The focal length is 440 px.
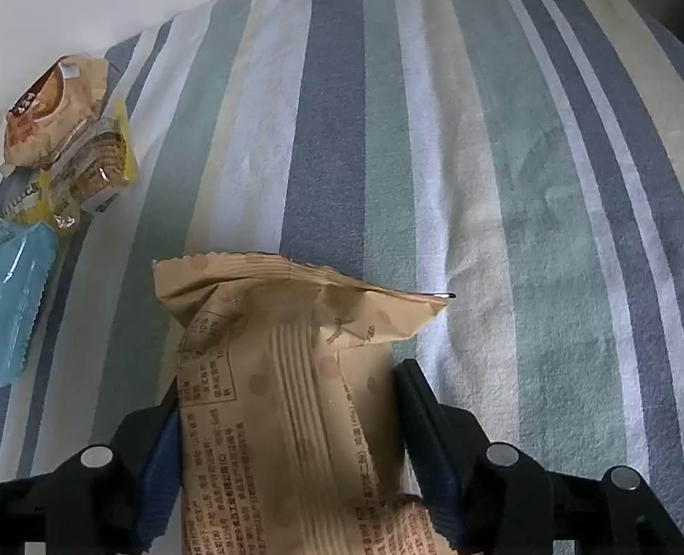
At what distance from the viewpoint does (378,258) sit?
0.143 meters

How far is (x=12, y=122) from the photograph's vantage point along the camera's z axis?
18.9 centimetres

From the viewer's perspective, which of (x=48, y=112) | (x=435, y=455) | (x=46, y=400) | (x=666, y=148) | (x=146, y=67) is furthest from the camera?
(x=146, y=67)

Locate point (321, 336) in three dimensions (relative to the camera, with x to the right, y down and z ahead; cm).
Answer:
(-0.5, 1.4, 10.2)

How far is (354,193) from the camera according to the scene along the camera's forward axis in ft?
0.509

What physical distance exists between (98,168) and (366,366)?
0.491ft

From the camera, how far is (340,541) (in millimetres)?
82

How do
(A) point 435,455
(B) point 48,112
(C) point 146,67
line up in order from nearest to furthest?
1. (A) point 435,455
2. (B) point 48,112
3. (C) point 146,67

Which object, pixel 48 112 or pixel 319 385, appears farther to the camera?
pixel 48 112

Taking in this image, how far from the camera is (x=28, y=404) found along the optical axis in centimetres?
15.3

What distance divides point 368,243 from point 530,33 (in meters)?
0.127

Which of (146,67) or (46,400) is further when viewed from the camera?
(146,67)

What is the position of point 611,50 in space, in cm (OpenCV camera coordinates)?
(12.3, -9.8, 15.0)

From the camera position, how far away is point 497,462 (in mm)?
75

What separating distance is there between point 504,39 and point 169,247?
171 mm

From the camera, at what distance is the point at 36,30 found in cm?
23.1

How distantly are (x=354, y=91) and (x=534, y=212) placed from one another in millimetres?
91

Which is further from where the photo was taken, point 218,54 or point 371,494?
point 218,54

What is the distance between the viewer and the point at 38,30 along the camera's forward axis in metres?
0.231

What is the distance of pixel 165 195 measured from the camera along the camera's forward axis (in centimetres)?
17.8

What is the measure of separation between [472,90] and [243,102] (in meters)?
0.104

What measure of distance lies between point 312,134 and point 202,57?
0.103 m

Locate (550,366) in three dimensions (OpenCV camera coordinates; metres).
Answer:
(0.060, 0.026, 0.115)
